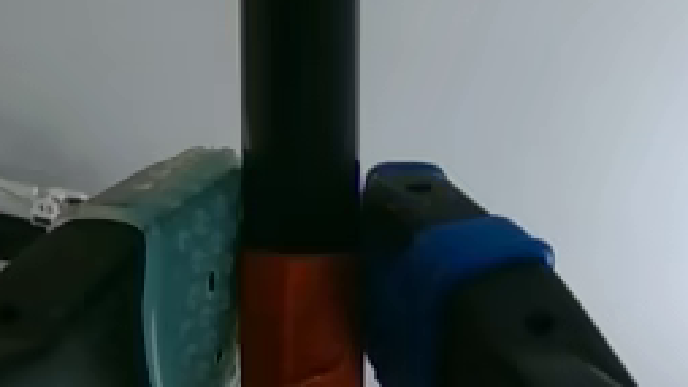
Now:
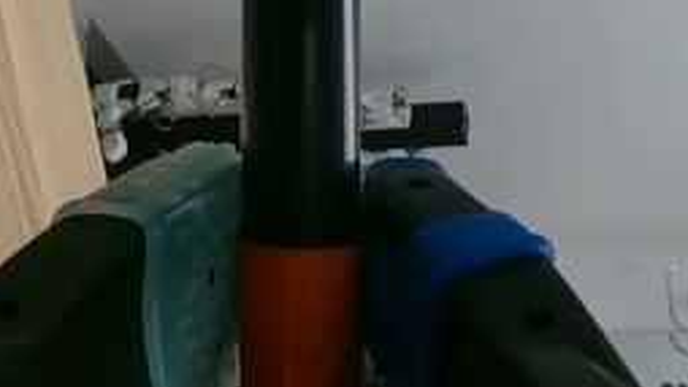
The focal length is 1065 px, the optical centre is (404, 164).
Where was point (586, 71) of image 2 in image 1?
hidden
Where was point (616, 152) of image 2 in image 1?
hidden
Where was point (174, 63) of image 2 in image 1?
out of view
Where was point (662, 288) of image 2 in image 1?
out of view
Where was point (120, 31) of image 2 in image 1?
out of view
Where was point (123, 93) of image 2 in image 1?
out of view
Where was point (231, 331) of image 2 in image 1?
on the gripper
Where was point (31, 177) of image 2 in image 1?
out of view
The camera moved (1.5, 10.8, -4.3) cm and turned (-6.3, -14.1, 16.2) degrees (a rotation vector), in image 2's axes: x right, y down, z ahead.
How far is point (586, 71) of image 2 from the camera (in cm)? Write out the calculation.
Same point in image 1: hidden, so can't triangulate
Estimated depth ~ 200.2 cm
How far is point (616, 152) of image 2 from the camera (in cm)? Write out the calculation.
Same point in image 1: hidden, so can't triangulate
Estimated depth ~ 223.4 cm
